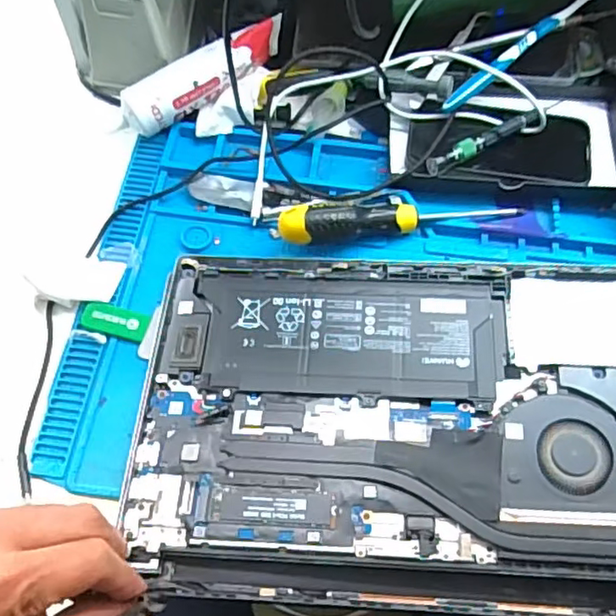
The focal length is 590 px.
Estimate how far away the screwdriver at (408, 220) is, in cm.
46.3
